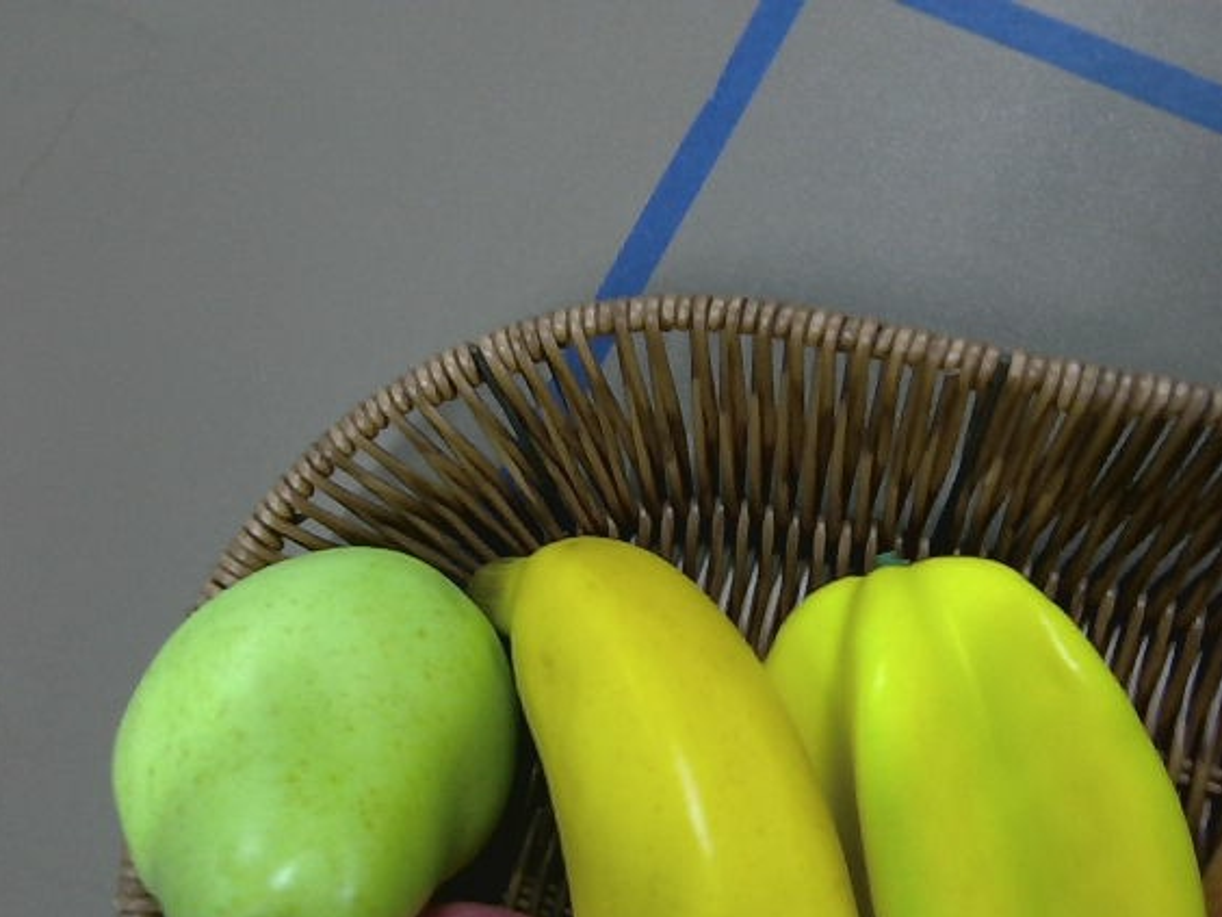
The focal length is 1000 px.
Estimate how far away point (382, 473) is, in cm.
23.0
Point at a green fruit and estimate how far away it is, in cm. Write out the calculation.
Position in the image: (313, 753)
Endpoints: (165, 914), (463, 594)
Size in pixels = √((463 - 165)² + (914 - 594)²) = 437 px
Physical size ≈ 7.2 cm
Depth = focal length × physical size / size in pixels = 1000 × 7.2 / 437 = 16.5 cm
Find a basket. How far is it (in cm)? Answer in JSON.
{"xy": [765, 443], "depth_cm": 21.5}
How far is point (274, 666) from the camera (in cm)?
16.7
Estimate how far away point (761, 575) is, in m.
0.223
